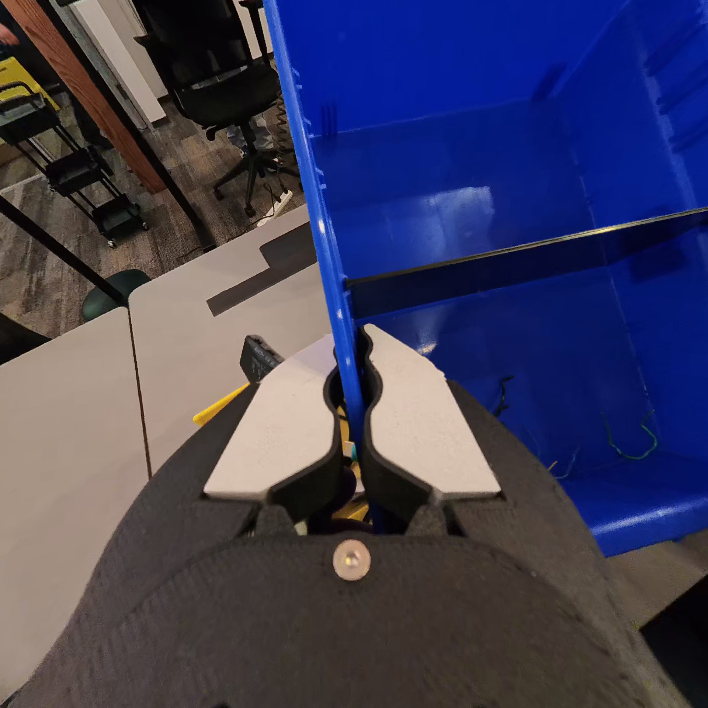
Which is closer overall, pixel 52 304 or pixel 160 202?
pixel 52 304

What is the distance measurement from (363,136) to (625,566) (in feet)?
1.359

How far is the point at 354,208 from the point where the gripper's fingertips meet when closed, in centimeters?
10.4

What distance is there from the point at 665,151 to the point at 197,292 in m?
0.607

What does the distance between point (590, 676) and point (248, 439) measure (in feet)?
0.231

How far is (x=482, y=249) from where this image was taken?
7.94 inches

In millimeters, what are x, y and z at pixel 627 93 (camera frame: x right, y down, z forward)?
(159, -151, 173)

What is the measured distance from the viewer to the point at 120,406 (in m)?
0.459

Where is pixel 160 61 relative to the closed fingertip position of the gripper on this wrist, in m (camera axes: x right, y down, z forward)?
(-1.005, -1.507, 1.400)

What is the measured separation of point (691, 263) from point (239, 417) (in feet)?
0.786

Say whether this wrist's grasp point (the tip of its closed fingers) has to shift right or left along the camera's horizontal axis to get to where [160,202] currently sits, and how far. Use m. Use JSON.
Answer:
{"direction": "left", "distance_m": 1.422}

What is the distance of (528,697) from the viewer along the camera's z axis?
0.037 m

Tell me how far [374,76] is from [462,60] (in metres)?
0.054

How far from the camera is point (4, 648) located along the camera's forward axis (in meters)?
0.325

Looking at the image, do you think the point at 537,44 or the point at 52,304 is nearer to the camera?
the point at 537,44

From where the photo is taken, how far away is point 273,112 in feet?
8.828

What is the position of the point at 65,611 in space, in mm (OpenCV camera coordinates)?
(-323, 288, 332)

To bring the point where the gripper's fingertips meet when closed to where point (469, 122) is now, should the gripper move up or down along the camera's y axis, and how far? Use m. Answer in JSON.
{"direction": "up", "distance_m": 0.151}

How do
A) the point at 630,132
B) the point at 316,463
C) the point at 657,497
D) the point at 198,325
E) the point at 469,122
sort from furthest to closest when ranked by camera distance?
the point at 198,325 → the point at 469,122 → the point at 630,132 → the point at 657,497 → the point at 316,463

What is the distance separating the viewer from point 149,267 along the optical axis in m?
1.798

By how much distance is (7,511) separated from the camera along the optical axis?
1.328 ft

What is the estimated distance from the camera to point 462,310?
196 mm

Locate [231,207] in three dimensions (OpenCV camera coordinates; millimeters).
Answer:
(-818, -976, 1983)

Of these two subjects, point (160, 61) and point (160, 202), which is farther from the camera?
point (160, 202)

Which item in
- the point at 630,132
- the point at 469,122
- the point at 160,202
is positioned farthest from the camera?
the point at 160,202

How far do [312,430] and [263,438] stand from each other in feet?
0.041

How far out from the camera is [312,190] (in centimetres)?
9.8
